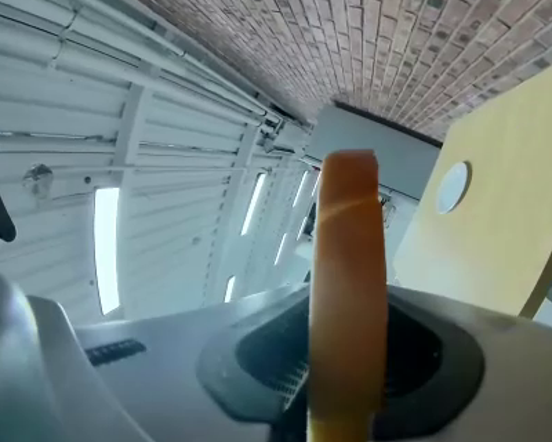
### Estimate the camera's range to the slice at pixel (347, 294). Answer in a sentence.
I'd estimate 0.07 m.

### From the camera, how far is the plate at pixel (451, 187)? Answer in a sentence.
It's about 0.42 m away.

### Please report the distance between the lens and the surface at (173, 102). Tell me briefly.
Maybe 1.96 m.

